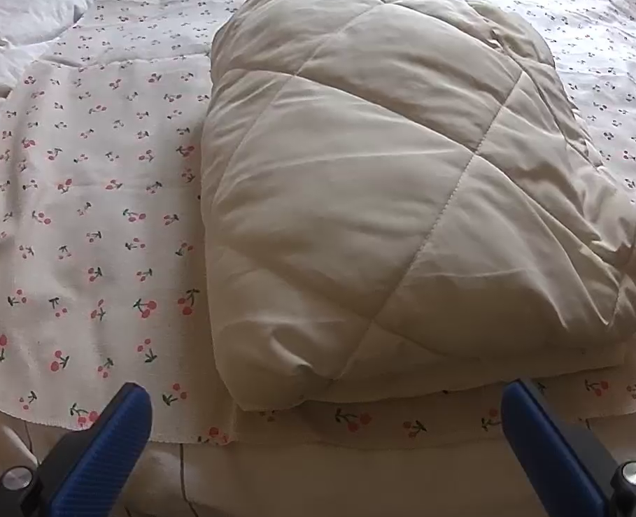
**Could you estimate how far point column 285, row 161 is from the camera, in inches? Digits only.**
7.4

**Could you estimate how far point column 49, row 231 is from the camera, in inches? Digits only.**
11.2

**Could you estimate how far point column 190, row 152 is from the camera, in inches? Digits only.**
13.6

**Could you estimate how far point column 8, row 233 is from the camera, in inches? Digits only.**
10.6

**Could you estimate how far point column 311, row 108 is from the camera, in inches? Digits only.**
7.8

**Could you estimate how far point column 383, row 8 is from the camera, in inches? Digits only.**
9.3

